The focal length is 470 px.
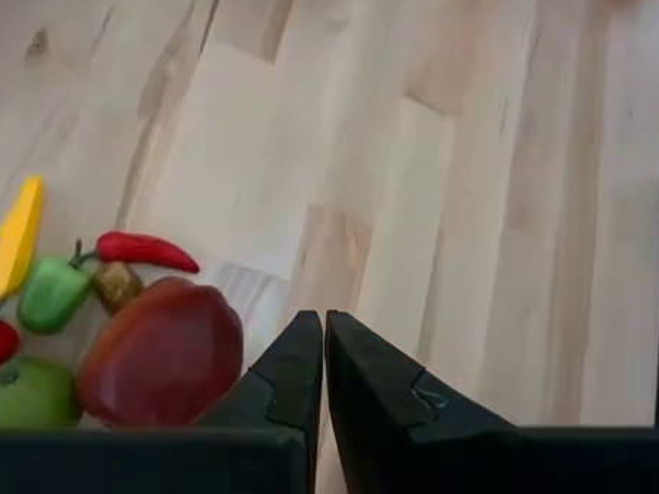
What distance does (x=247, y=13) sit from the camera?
11.45 inches

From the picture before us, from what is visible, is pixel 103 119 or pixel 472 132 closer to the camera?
pixel 103 119

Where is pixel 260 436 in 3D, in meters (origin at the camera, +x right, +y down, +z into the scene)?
(-0.005, 0.014, 0.035)

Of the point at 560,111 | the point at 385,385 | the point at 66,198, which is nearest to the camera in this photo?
the point at 385,385

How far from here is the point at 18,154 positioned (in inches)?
9.10

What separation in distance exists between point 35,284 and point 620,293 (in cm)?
37.4

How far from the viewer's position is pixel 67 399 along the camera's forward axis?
0.192m

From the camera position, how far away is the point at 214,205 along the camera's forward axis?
0.264 m

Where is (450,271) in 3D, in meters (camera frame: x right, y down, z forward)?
(0.076, 0.015, 0.312)

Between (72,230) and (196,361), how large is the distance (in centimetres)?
10.6

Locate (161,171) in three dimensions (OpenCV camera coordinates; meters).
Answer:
(-0.094, -0.042, 0.256)

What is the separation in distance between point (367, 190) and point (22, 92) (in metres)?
0.204

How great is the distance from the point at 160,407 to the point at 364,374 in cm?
13.6

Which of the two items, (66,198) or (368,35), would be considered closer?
(66,198)

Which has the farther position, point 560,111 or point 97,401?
point 560,111

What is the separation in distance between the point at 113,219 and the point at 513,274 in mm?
255

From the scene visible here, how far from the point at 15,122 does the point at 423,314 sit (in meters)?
0.257

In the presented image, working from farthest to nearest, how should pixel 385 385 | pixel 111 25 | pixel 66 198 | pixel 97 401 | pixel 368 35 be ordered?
pixel 368 35
pixel 111 25
pixel 66 198
pixel 97 401
pixel 385 385

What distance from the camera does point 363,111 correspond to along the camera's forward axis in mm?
309

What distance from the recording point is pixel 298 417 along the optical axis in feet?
0.199

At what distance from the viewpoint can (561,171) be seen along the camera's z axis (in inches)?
14.09

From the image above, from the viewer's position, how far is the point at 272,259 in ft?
0.890

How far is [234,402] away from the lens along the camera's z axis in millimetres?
64
